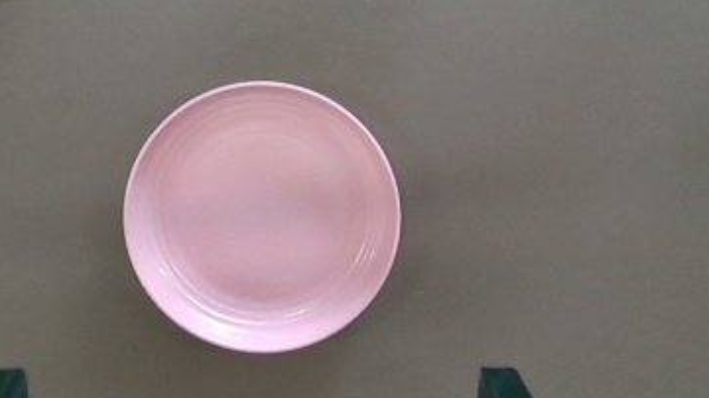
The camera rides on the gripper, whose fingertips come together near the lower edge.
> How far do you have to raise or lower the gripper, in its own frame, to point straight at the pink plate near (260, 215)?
Down by 0.061 m
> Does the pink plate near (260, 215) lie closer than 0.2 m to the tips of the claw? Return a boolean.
False
